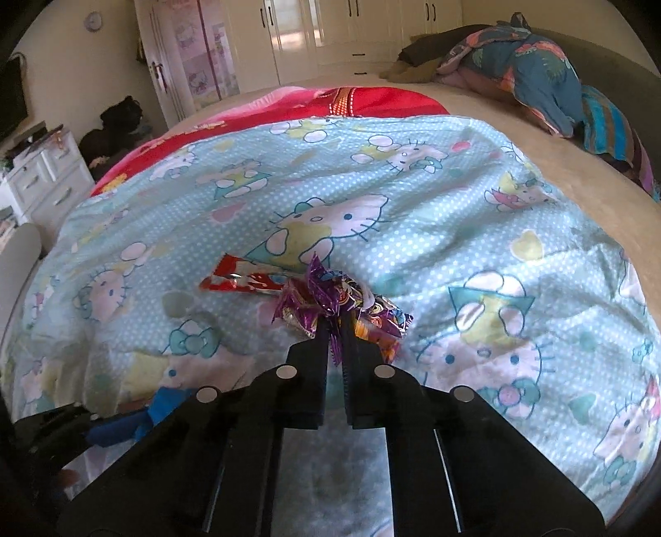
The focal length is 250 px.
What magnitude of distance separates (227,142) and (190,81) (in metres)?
3.30

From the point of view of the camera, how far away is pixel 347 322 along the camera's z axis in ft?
0.36

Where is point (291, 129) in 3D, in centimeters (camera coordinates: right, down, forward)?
(-6.0, -20.6, 35.2)

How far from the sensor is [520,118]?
578 mm

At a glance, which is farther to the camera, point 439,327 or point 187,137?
point 187,137

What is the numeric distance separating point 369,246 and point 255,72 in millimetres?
2543

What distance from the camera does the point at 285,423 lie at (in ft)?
0.21

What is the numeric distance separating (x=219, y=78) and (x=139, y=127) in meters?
1.62

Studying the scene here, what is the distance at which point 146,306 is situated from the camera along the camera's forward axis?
0.542ft

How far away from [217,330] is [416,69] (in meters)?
1.40

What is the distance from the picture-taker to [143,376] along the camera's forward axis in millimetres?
132

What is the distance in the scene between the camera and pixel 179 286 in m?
0.18

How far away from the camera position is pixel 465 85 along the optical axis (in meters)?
0.92

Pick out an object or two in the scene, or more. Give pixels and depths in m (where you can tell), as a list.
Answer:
- red wrapper (240,281): 0.178 m
- purple wrapper (326,289)

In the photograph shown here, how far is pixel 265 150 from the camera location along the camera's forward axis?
0.34 metres

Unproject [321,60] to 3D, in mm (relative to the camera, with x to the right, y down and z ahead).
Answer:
(-89, -1909, 1829)

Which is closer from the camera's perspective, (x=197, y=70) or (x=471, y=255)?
(x=471, y=255)

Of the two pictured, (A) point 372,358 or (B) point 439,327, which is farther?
(B) point 439,327
